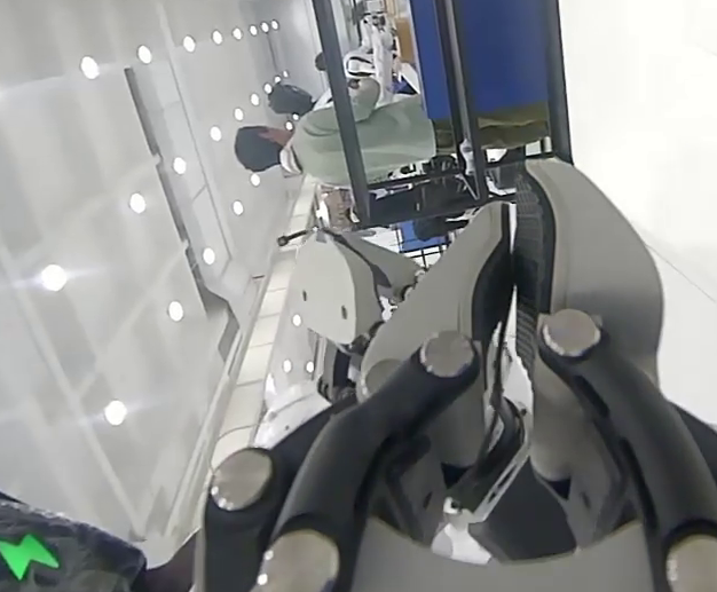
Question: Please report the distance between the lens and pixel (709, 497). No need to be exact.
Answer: 0.06m

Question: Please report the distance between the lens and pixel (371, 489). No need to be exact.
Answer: 0.08m

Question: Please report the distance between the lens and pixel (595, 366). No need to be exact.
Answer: 0.08m

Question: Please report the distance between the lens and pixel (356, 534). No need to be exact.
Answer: 0.07m

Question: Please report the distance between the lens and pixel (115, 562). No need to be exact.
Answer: 0.62m

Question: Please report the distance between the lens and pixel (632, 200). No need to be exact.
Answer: 0.66m

